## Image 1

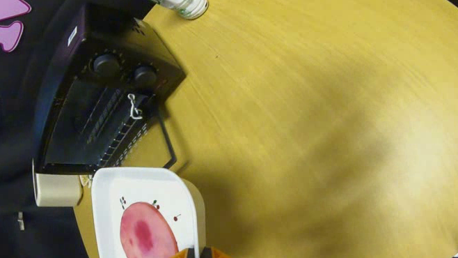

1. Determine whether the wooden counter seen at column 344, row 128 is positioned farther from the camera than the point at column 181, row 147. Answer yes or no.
No
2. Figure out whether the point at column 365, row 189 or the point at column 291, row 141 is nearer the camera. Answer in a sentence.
From the camera's viewpoint, the closer of the point at column 291, row 141 and the point at column 365, row 189 is the point at column 365, row 189.
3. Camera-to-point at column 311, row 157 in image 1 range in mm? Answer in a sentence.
Measured from the camera, the point at column 311, row 157 in image 1 is 245 millimeters away.
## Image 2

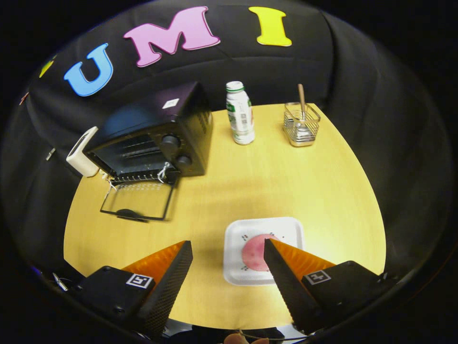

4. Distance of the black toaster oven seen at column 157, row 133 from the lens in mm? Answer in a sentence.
The distance between the lens and the black toaster oven seen at column 157, row 133 is 263 millimeters.
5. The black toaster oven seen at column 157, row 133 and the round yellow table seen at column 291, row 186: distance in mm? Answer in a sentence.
The distance separating the black toaster oven seen at column 157, row 133 and the round yellow table seen at column 291, row 186 is roughly 301 millimeters.
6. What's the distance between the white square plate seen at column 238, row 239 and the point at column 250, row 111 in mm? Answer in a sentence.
The direct distance between the white square plate seen at column 238, row 239 and the point at column 250, row 111 works out to 328 millimeters.
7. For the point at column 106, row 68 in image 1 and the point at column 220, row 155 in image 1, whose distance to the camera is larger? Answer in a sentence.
From the camera's viewpoint, the farther of the point at column 106, row 68 in image 1 and the point at column 220, row 155 in image 1 is the point at column 220, row 155 in image 1.
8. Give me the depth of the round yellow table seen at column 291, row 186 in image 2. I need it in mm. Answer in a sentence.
The image puts the round yellow table seen at column 291, row 186 in image 2 at a depth of 325 millimeters.
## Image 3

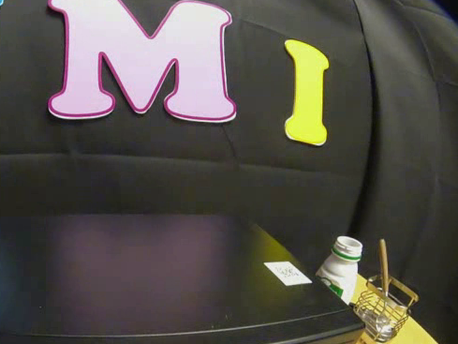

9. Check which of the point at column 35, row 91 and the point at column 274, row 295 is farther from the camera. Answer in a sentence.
As for the point at column 35, row 91 and the point at column 274, row 295, the farther away is the point at column 35, row 91.
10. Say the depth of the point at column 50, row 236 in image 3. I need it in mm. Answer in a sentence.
The point at column 50, row 236 in image 3 lies at roughly 225 millimeters from the camera.
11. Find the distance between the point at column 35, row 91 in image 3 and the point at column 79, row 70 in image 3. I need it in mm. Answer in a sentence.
In the real scene, the point at column 35, row 91 in image 3 and the point at column 79, row 70 in image 3 are separated by 87 millimeters, point to point.
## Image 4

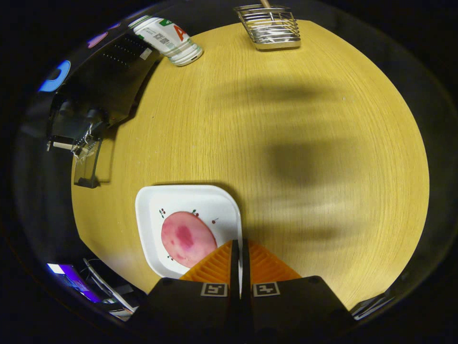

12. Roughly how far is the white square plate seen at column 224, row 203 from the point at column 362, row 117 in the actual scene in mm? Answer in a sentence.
The direct distance between the white square plate seen at column 224, row 203 and the point at column 362, row 117 works out to 175 millimeters.
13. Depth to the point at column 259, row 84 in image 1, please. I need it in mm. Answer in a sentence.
Measured from the camera, the point at column 259, row 84 in image 1 is 294 millimeters away.
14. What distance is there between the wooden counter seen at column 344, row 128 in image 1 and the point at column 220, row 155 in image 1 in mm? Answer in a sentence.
Measured in 3D, the distance from the wooden counter seen at column 344, row 128 in image 1 to the point at column 220, row 155 in image 1 is 169 millimeters.
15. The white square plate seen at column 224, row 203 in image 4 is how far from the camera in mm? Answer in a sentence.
The white square plate seen at column 224, row 203 in image 4 lies at roughly 153 millimeters from the camera.
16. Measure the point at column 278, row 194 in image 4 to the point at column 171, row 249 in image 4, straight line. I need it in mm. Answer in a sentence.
The real-world distance between the point at column 278, row 194 in image 4 and the point at column 171, row 249 in image 4 is approximately 157 millimeters.
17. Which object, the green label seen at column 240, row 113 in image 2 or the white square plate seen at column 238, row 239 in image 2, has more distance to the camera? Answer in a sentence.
Of the green label seen at column 240, row 113 in image 2 and the white square plate seen at column 238, row 239 in image 2, the more remote from the camera is the green label.
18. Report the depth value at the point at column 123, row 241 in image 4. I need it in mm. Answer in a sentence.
Looking through the camera, the point at column 123, row 241 in image 4 is about 247 millimeters away.
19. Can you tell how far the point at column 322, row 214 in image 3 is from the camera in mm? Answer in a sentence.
Measured from the camera, the point at column 322, row 214 in image 3 is 837 millimeters away.
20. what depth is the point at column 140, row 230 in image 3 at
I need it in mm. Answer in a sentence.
The z-distance from the camera to the point at column 140, row 230 in image 3 is 274 millimeters.
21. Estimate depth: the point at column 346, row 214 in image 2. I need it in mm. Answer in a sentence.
The scene depth at the point at column 346, row 214 in image 2 is 257 millimeters.
